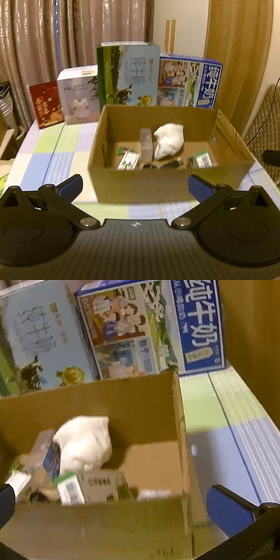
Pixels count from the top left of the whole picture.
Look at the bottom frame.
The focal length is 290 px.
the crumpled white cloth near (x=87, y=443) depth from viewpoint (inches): 16.7
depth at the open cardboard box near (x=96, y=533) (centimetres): 28.0
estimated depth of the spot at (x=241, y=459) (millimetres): 427
